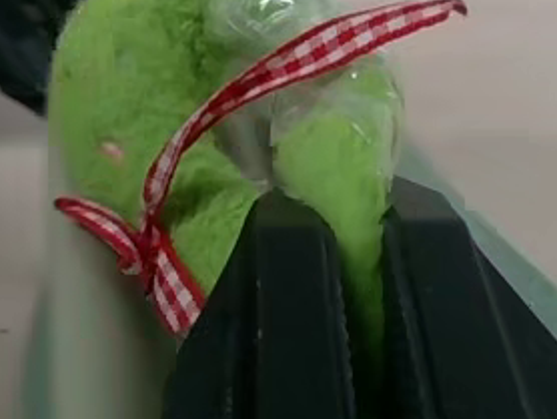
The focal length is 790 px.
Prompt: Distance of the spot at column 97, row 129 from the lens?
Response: I'd estimate 4.7 inches.

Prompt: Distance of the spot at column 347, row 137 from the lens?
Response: I'd estimate 3.5 inches.

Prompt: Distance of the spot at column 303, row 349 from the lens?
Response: I'd estimate 2.6 inches.

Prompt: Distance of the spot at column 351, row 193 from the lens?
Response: I'd estimate 3.3 inches.

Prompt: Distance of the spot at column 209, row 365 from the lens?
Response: I'd estimate 2.7 inches.

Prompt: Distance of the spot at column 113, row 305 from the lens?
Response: I'd estimate 5.0 inches.

